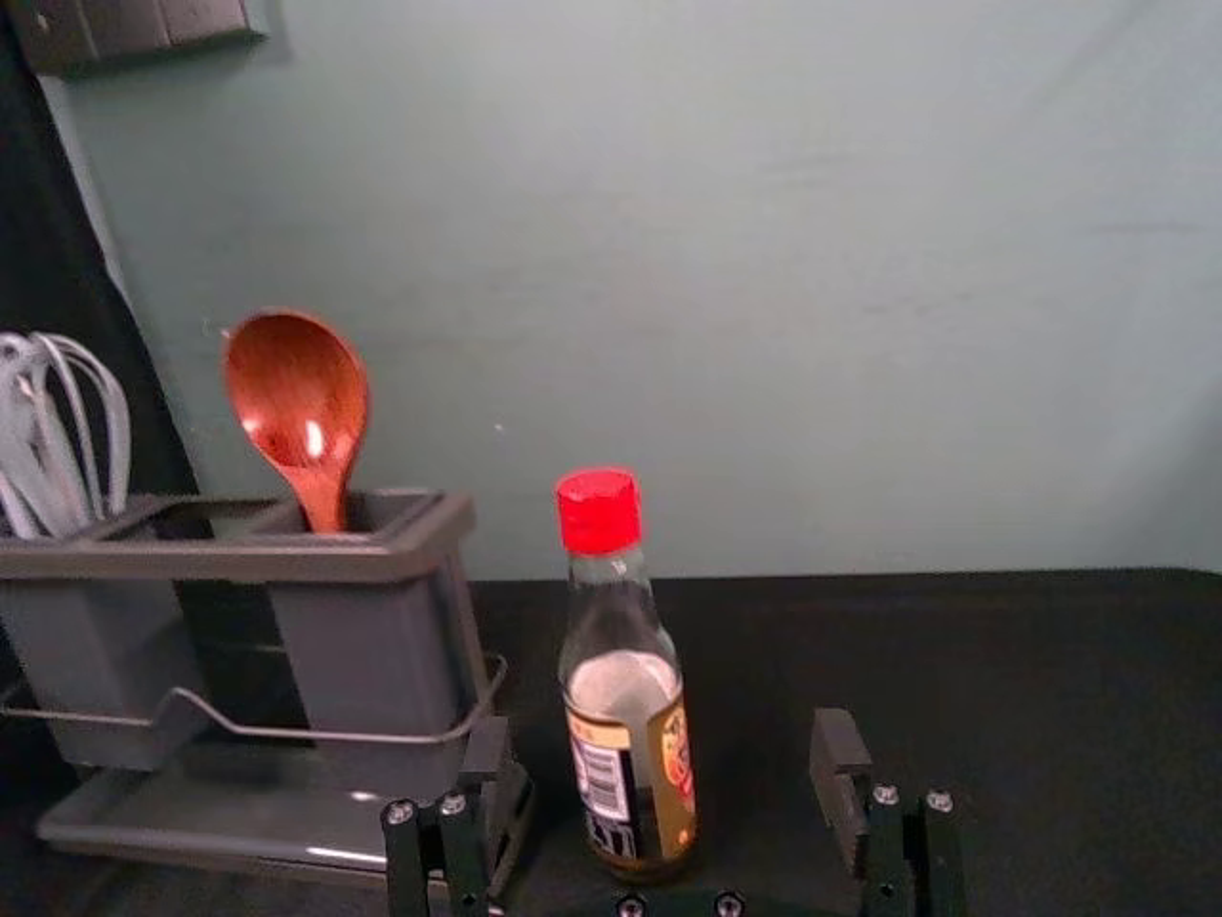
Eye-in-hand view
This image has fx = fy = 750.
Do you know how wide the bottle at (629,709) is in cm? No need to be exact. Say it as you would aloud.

Five centimetres.

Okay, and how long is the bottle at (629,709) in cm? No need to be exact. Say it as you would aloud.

Sixteen centimetres.

